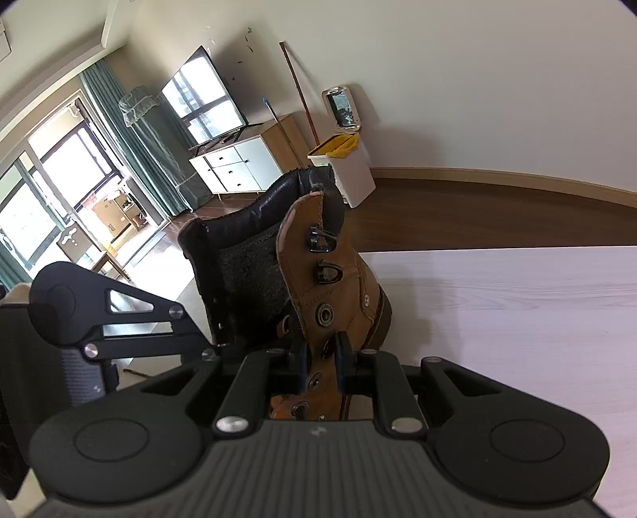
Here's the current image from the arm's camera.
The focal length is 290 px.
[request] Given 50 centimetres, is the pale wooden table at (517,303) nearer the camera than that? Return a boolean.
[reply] true
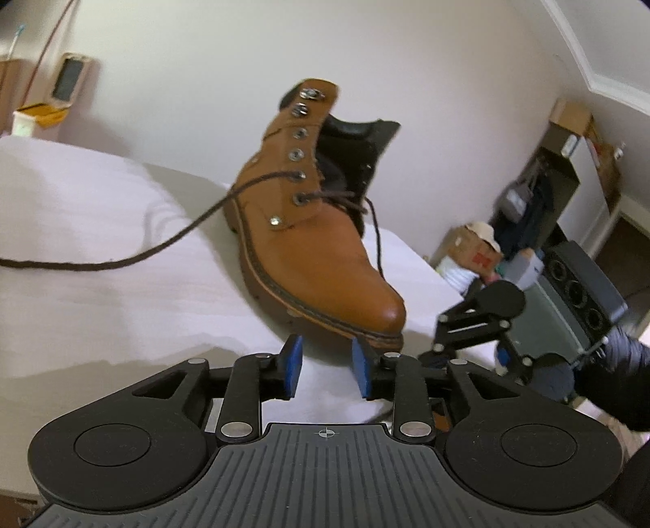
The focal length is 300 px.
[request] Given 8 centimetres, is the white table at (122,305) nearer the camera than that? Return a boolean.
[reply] false
